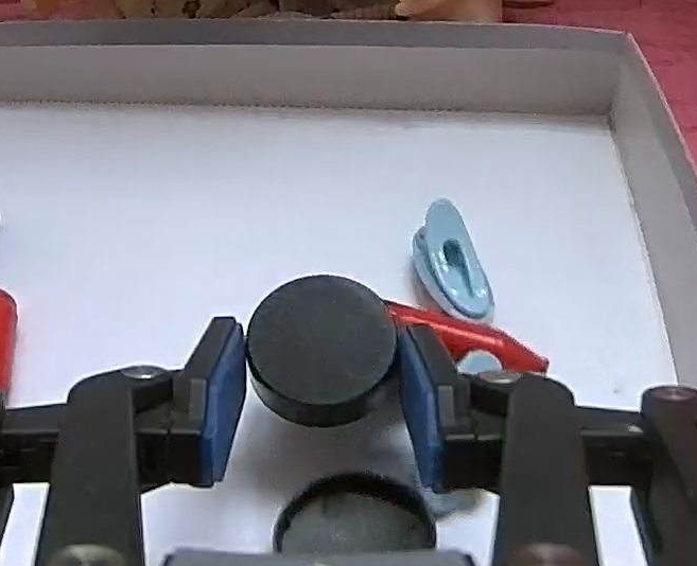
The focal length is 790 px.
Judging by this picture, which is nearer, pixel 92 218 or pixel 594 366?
pixel 594 366

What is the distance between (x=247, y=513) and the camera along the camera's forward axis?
6.80 inches

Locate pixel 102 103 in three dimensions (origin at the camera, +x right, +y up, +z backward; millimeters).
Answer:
(-97, 69, -294)

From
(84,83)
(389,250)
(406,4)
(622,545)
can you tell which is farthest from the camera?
(84,83)

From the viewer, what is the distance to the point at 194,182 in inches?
10.15

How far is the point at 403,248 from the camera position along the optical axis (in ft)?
0.762

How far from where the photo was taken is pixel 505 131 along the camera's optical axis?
27.1 centimetres

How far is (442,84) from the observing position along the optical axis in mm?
275

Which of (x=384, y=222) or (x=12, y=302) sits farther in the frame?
(x=384, y=222)

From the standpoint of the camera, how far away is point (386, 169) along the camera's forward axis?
0.259m

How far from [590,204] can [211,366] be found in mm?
162

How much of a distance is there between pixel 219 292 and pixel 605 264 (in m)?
0.112

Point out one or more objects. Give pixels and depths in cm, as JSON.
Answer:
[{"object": "round black puck", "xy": [321, 348], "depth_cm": 15.1}]

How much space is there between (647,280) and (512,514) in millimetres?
165

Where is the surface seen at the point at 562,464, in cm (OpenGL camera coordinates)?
(2.2, -1.9, -7.9)

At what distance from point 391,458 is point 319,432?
19 mm

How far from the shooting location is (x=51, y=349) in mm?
207

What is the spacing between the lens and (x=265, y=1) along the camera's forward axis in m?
0.335
